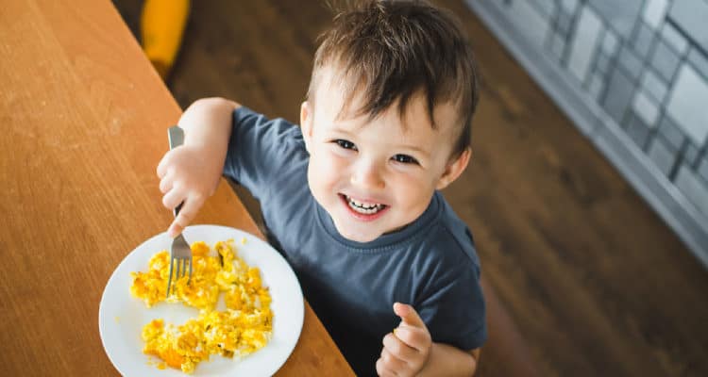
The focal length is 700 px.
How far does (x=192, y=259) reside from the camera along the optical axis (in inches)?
33.5

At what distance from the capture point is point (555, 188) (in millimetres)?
1984

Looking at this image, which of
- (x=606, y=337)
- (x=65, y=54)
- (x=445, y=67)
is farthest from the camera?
(x=606, y=337)

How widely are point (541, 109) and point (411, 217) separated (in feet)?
4.42

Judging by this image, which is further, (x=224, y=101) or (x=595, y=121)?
(x=595, y=121)

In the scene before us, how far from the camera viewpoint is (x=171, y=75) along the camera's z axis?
2107 millimetres

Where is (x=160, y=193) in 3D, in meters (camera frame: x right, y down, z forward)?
(-0.25, 0.01, 0.90)

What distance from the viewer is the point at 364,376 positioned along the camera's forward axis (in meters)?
1.13

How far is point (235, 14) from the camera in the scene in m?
2.26

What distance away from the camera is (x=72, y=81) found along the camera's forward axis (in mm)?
948

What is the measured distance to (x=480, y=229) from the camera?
1.91 metres

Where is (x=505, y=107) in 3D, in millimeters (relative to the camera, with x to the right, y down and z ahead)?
(458, -244, 2115)

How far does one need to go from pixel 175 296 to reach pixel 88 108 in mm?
292

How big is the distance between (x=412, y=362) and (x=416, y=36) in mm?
382

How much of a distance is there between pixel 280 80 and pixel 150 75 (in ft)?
3.89

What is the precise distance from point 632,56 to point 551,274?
60 centimetres

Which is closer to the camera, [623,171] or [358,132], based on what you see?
[358,132]

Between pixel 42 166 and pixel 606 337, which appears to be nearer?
pixel 42 166

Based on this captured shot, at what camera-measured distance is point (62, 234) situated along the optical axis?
85 cm

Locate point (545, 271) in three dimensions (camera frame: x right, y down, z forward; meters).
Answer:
(0.51, 0.22, 1.86)

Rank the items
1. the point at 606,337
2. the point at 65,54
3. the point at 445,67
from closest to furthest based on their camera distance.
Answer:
the point at 445,67, the point at 65,54, the point at 606,337

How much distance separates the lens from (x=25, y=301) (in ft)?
2.64

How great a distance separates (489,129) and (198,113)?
1253mm
